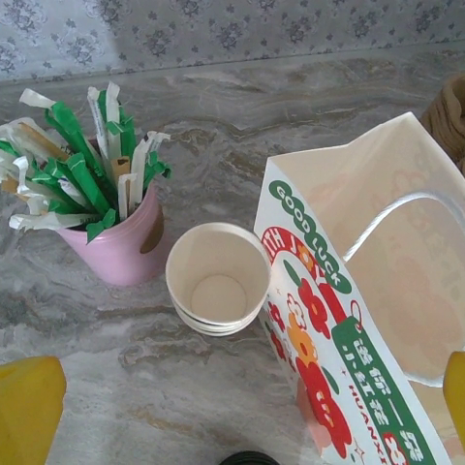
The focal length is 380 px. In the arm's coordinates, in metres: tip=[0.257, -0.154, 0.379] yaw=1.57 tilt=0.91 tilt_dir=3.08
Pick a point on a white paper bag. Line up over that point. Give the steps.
White paper bag: pixel (397, 320)
Where the gripper would land: (226, 412)
Offset right in the image ≈ 0.166 m
Offset up in the image ≈ 0.081 m
Image right, in the arm's axes = (cos(yaw), sin(yaw)) = (cos(1.57), sin(1.57)) = (0.001, 1.000)
Image up, in the arm's axes = (-sin(yaw), cos(yaw)) = (-1.000, 0.001)
Move = offset right * image right + offset up * image up = 0.166 * (0.001, 1.000) + 0.081 * (-1.000, 0.001) = (-0.081, 0.166) m
Target = tip + move = (0.257, -0.154) + (-0.081, 0.166) = (0.176, 0.012) m
Length of the move = sqrt((-0.081)^2 + 0.166^2) = 0.185 m
Lined up before the move (within 0.02 m)? 0.185 >= 0.02, so no
